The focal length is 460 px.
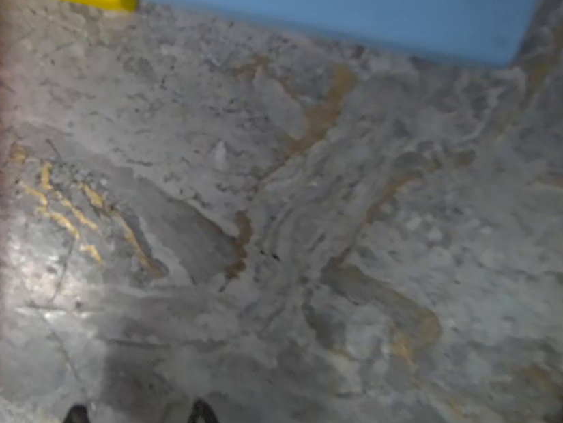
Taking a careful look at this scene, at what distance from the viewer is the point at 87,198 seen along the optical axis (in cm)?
9.0

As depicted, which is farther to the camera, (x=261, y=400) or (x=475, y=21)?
(x=261, y=400)

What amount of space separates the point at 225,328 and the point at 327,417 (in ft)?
0.09

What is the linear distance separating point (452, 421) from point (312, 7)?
84 mm

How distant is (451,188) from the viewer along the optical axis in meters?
0.10

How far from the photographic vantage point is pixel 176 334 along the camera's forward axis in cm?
10.0

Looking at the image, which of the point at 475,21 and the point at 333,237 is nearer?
the point at 475,21

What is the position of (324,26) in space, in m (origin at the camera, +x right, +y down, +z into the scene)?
(0.006, -0.027, 0.075)

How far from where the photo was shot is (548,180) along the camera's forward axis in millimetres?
102

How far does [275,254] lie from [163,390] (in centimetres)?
3.9

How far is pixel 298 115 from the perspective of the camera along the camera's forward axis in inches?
3.66

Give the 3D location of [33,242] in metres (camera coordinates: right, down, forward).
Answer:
(-0.053, 0.007, 0.091)

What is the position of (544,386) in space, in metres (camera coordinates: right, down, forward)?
(0.048, 0.031, 0.112)

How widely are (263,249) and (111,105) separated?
42mm

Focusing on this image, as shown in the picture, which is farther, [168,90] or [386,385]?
[386,385]

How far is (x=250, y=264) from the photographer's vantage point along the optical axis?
3.88 inches

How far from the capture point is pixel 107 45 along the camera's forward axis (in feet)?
0.28

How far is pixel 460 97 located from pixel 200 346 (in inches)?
2.69

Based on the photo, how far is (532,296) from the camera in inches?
4.21

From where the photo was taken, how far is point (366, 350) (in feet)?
0.35
